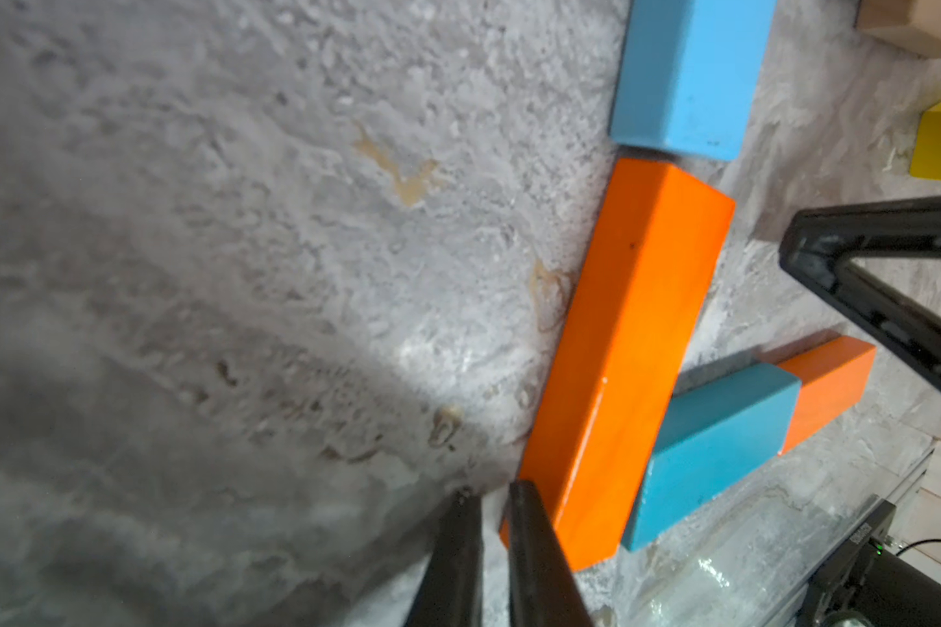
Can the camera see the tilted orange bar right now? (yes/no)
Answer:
Yes
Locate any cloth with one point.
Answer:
Not in frame
